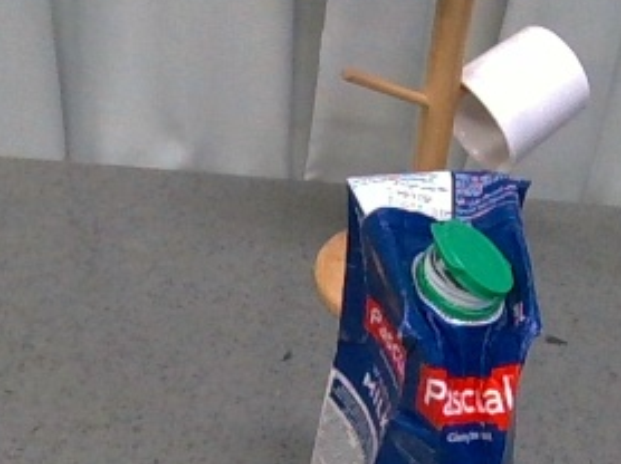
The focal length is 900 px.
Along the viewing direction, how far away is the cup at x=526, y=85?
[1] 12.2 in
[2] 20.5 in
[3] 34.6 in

2

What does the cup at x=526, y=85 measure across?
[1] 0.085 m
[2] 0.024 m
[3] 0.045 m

1

